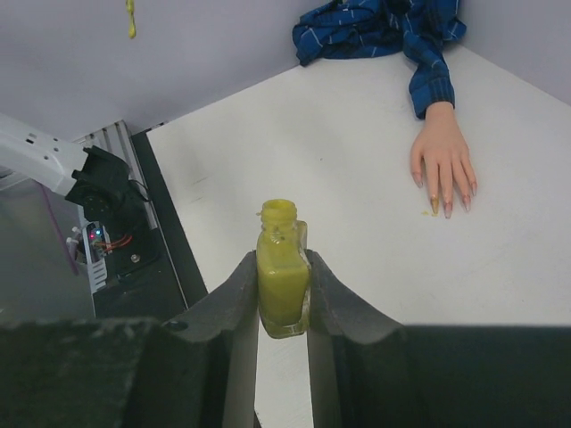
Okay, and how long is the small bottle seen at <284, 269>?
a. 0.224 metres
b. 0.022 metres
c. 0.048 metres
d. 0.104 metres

c. 0.048 metres

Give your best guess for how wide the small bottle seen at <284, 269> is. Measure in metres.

0.017 metres.

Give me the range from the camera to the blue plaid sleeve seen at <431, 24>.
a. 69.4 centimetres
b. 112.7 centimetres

a. 69.4 centimetres

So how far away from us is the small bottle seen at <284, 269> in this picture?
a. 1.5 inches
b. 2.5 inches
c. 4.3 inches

c. 4.3 inches

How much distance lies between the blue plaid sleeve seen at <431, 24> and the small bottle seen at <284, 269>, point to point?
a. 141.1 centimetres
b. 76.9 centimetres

b. 76.9 centimetres

